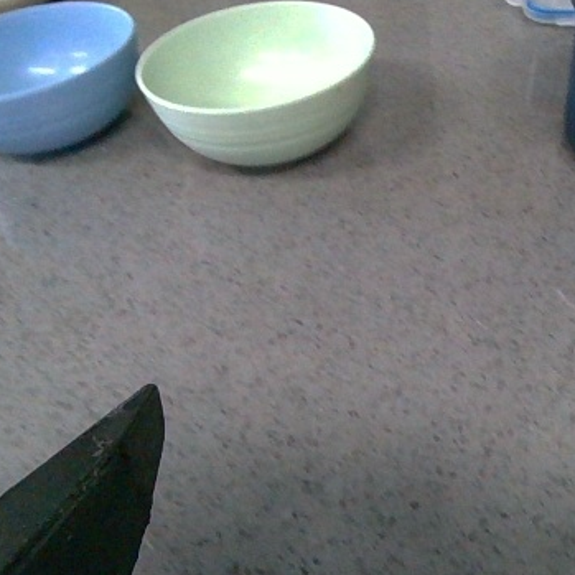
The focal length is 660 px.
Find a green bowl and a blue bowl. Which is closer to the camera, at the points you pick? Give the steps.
Green bowl: pixel (256, 84), depth ≈ 41.3 cm
Blue bowl: pixel (22, 104), depth ≈ 35.0 cm
Compare the depths: 35.0 < 41.3
Answer: blue bowl
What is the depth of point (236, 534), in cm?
21.6
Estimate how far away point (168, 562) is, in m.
0.211
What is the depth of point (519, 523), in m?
0.210
